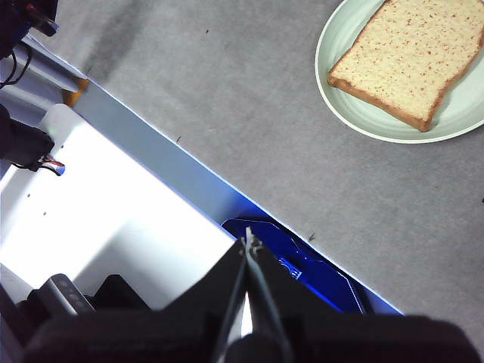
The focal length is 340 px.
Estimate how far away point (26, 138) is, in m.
0.485
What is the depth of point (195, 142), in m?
0.441
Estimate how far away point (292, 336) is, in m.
0.067
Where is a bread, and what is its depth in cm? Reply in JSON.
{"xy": [417, 45], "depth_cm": 34.4}
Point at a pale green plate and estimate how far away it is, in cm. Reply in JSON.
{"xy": [459, 113], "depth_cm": 33.4}
